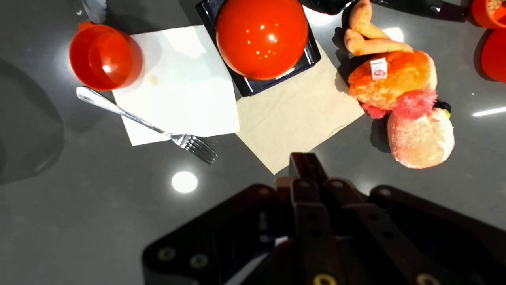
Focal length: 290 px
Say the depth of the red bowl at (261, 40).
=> around 26.0 centimetres
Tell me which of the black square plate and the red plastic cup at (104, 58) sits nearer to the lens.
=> the black square plate
